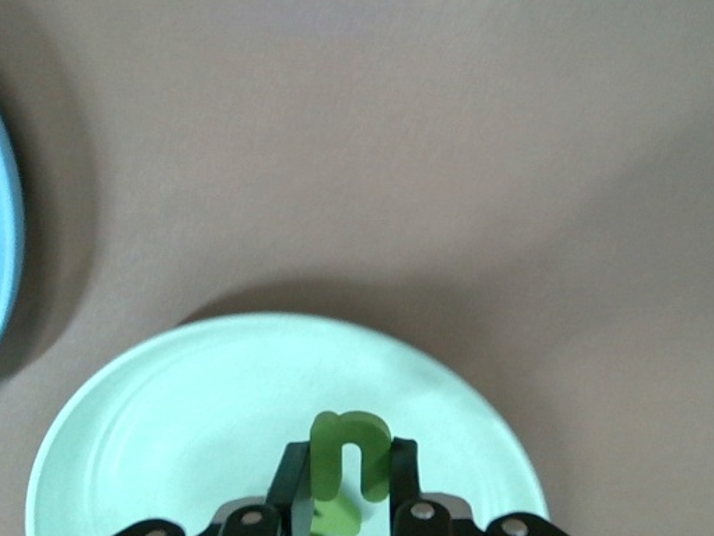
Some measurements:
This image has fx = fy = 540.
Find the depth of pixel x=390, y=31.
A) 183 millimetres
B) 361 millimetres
A
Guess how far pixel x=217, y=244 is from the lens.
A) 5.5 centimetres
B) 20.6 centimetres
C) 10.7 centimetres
B
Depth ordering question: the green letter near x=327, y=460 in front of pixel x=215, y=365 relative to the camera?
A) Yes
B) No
A
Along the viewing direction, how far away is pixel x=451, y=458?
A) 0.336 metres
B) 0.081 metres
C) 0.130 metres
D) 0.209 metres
D
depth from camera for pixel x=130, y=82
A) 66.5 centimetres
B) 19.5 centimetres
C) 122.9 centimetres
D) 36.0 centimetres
B
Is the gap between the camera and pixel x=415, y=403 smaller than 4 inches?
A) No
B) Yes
A
